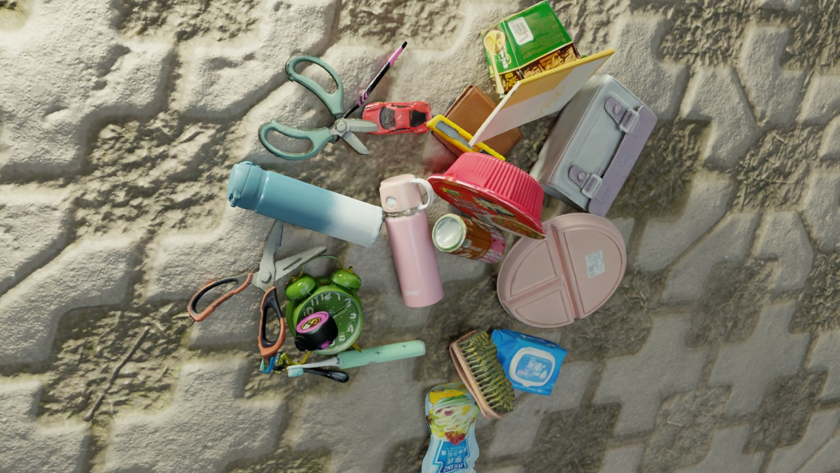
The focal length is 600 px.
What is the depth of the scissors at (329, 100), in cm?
84.7
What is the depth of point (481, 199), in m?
0.852
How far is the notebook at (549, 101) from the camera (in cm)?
87.6
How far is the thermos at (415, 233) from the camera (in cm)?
91.5
